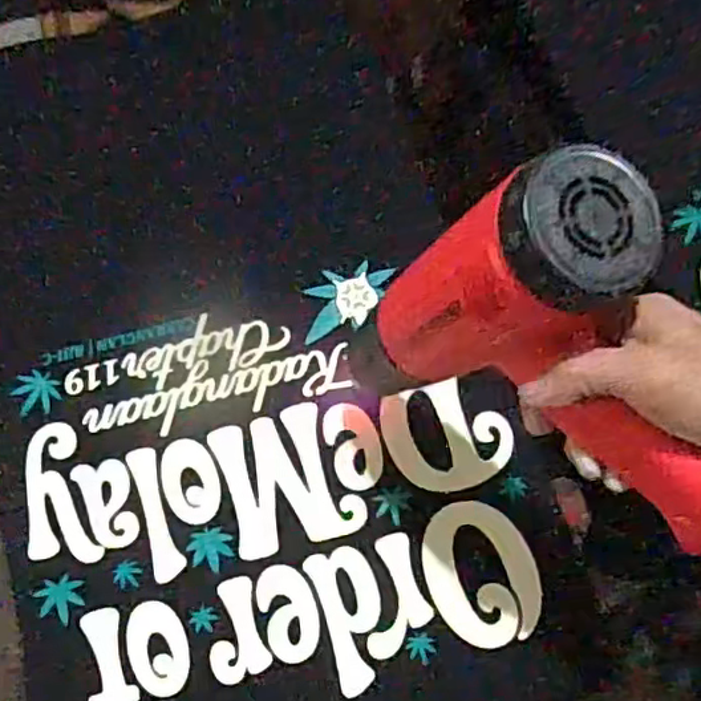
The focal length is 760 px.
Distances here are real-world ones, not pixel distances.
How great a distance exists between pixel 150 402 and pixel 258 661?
21.3 centimetres

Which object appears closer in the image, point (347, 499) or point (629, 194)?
point (629, 194)

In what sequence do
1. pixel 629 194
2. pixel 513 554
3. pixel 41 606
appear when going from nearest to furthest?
pixel 629 194 < pixel 41 606 < pixel 513 554

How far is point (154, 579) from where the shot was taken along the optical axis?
1.725ft

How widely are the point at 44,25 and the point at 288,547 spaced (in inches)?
21.90

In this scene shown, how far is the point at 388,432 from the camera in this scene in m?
0.593

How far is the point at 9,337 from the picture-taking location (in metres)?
0.584

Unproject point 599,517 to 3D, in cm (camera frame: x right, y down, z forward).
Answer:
(16.9, 11.6, 54.1)

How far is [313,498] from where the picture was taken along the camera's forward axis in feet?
1.849

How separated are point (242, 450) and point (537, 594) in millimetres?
237

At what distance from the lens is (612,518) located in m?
0.535

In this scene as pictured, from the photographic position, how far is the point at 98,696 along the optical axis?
1.596 feet

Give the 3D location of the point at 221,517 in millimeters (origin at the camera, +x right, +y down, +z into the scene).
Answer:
(-96, 124, 550)

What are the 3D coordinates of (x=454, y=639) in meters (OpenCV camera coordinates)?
(0.074, 0.204, 0.531)

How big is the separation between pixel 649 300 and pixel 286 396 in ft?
0.942

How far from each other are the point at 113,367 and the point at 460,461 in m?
0.280

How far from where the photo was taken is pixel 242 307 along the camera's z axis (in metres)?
0.633

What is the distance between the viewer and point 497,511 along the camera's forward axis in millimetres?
573

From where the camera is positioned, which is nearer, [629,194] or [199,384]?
[629,194]

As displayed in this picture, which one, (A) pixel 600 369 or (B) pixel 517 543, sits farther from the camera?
(B) pixel 517 543

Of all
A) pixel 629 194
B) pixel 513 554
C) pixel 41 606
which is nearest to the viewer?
pixel 629 194

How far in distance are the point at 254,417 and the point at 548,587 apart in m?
0.248

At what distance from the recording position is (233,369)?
602 millimetres
